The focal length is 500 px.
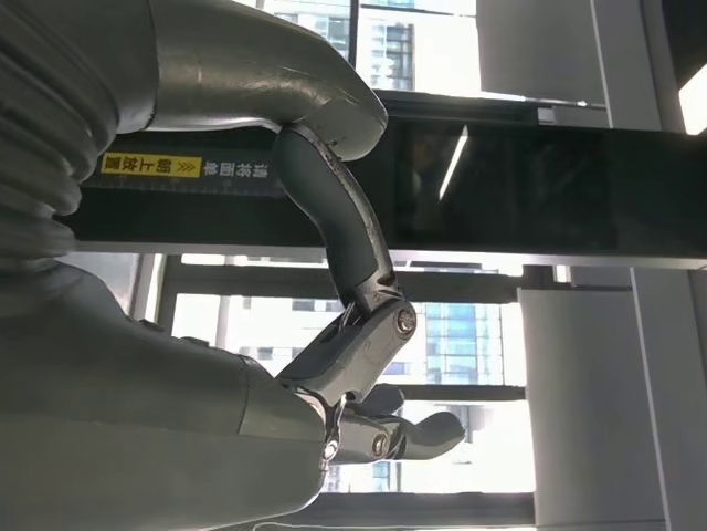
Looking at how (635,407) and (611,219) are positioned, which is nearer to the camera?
(611,219)

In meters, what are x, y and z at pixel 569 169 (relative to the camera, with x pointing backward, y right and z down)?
(-0.454, 0.205, -0.091)

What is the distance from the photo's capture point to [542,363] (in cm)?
234.5

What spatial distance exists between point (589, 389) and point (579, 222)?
7.138 feet

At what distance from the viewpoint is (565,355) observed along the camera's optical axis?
7.698ft

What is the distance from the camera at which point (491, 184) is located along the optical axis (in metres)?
0.449

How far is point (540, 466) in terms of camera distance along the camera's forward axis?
87.78 inches

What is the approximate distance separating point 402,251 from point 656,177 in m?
0.258

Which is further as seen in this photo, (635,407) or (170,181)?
(635,407)

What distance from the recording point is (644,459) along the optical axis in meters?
2.214

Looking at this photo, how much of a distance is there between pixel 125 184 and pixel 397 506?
232.2 centimetres

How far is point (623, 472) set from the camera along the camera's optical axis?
7.236 ft

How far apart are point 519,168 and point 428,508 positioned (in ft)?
7.519

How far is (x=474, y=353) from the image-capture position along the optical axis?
8.696ft

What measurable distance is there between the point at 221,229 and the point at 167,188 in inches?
2.41

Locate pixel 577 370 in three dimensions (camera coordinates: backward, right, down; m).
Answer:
(-2.327, 1.089, 0.509)

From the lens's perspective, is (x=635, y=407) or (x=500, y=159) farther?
(x=635, y=407)

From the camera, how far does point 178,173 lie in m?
0.449

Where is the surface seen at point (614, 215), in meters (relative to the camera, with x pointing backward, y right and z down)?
(-0.443, 0.244, -0.047)

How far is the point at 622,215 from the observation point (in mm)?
444

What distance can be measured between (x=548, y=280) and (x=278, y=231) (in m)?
2.290
